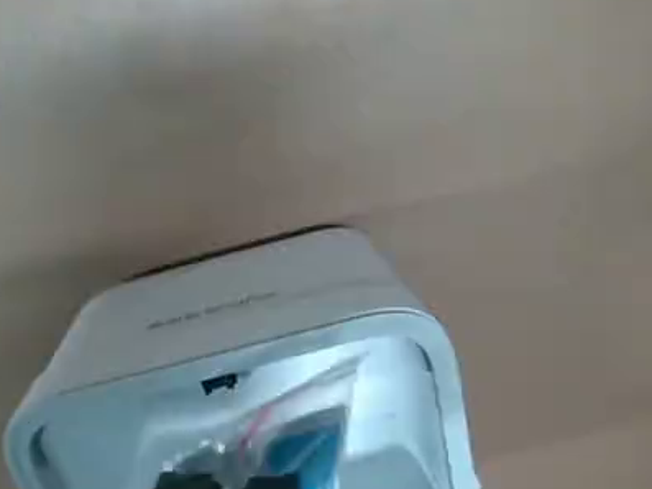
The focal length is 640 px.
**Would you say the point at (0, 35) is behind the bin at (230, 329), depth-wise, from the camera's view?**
yes

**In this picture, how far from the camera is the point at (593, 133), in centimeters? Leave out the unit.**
31.3

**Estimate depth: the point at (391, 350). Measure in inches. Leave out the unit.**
12.3

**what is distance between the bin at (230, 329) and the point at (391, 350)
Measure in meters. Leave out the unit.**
0.123

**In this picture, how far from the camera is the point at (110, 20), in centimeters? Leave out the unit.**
26.9

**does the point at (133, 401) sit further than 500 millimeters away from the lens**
no

